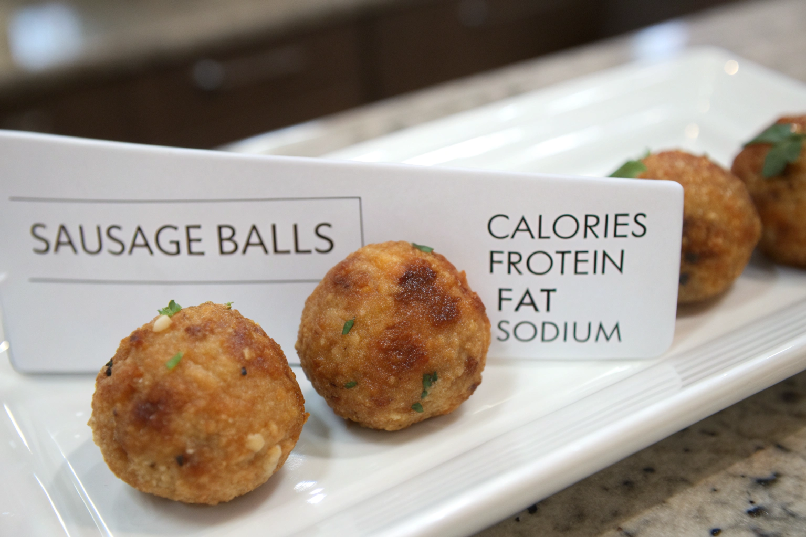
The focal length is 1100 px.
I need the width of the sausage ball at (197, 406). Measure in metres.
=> roughly 0.037 m
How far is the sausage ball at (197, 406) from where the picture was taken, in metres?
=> That's 0.189 m.
